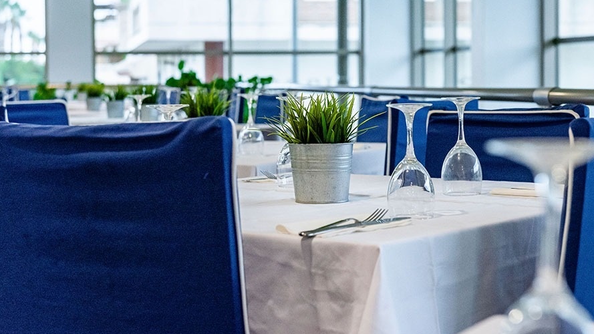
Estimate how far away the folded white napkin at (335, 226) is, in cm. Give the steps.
Endpoints: (276, 227), (410, 217)
True size ≈ 22.2 cm
Size in pixels = √((410 − 276)² + (227 − 217)²) = 134 px
Focal length ≈ 900 px
Distance from the camera = focal length × true size ÷ size in pixels = 900 × 22.2 ÷ 134 = 149.1 cm
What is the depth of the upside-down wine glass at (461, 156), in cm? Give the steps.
Endpoints: (461, 96), (461, 196)
True size ≈ 21.1 cm
Size in pixels = 196 − 96 = 100 px
Distance from the camera = focal length × true size ÷ size in pixels = 900 × 21.1 ÷ 100 = 189.9 cm
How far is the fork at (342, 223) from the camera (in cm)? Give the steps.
Endpoints: (300, 236), (387, 210)
True size ≈ 15.3 cm
Size in pixels = √((387 − 300)² + (236 − 210)²) = 91 px
Distance from the camera = focal length × true size ÷ size in pixels = 900 × 15.3 ÷ 91 = 151.3 cm
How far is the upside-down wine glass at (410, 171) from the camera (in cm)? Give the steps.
Endpoints: (411, 102), (410, 216)
True size ≈ 20.4 cm
Size in pixels = √((411 − 410)² + (216 − 102)²) = 114 px
Distance from the camera = focal length × true size ÷ size in pixels = 900 × 20.4 ÷ 114 = 161.1 cm
